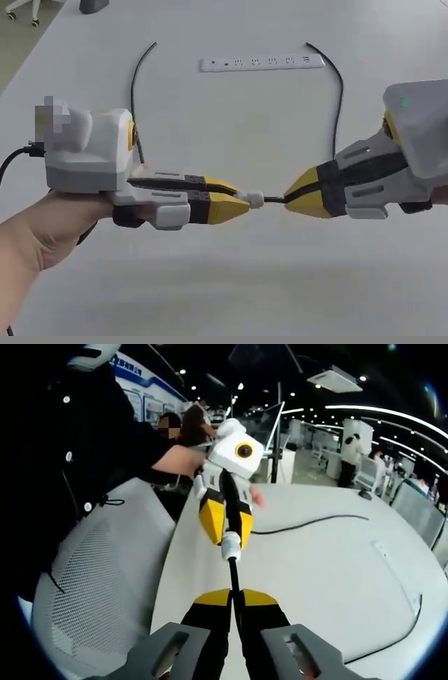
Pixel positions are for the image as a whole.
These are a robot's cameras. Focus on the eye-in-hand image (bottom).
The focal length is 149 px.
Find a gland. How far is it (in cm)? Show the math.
Pixel: (230, 548)
Edges: (220, 545), (240, 545)
Span in the image = 240 − 220 = 20 px
Physical span ≈ 1.9 cm
Depth = focal length × physical span ÷ span in the image = 149 × 1.9 ÷ 20 = 14.2 cm
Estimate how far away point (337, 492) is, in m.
0.618
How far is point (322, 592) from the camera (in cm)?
21.3
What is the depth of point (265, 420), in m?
0.674
